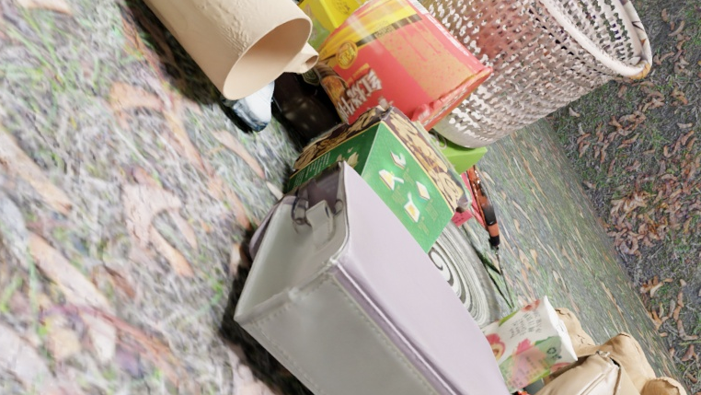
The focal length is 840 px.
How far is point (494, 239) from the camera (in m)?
1.087
